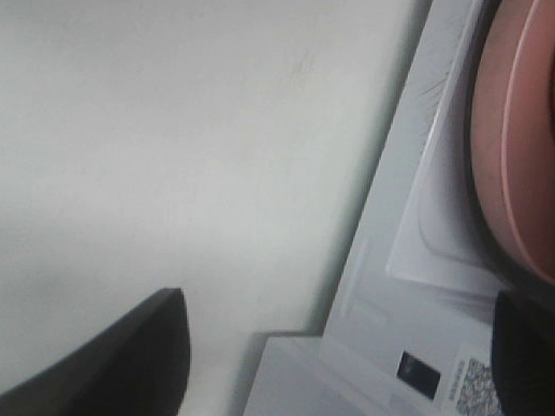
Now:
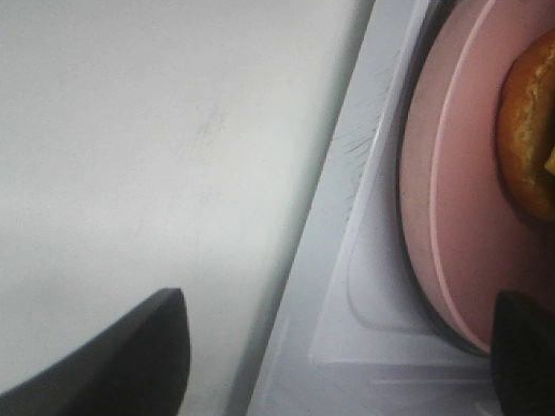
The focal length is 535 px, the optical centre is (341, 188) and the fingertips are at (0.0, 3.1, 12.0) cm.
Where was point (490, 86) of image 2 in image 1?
[550, 37]
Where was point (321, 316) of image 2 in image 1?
[397, 236]
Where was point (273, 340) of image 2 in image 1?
[350, 260]
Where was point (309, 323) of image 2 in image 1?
[387, 240]
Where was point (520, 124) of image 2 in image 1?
out of view
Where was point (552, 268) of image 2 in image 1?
out of view
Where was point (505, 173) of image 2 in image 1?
out of view
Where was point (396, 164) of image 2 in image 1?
[467, 103]
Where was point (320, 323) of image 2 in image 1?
[396, 241]
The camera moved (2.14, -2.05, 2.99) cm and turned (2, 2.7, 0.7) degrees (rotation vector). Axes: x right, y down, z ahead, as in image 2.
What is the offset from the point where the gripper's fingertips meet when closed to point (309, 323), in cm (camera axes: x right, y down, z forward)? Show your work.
Same point in image 1: (387, 240)
Lens distortion: small
With the camera's turn undone = (387, 240) rotated by (-2, -2.7, -0.7) degrees = (363, 258)
Shift in y = 258 - 323 = -65 px
Pixels from centre = 258 - 188 = 70 px
Depth = (focal length * move down - pixels from centre * move ahead) / shift = (535 * (-2.05) - 70 * 2.99) / (-65) = (-1096.75 - 209.3) / (-65) = -1306.05 / (-65) = 20.1 cm
Right of the camera = (x - centre x) * depth / focal length = (309 - 341) * 20.1 / 535 = -1.2 cm
Down from the camera = (y - centre y) * depth / focal length = (323 - 188) * 20.1 / 535 = 5.1 cm
Offset = (right, down, depth) - fingertips = (-1.2, 5.1, 20.1) - (0.0, 3.1, 12.0) = (-1.2, 2.0, 8.1) cm
Would closing now pinch that exact spot? no
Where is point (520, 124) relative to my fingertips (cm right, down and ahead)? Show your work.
Same point in image 1: out of view, so can't triangulate
Estimated depth ≈ 26.5 cm
Right of the camera = (x - centre x) * depth / focal length = (520 - 341) * 26.5 / 535 = 8.9 cm
Down from the camera = (y - centre y) * depth / focal length = (124 - 188) * 26.5 / 535 = -3.2 cm
Offset = (right, down, depth) - fingertips = (8.9, -3.2, 26.5) - (0.0, 3.1, 12.0) = (8.9, -6.3, 14.5) cm
Would closing now pinch that exact spot? no
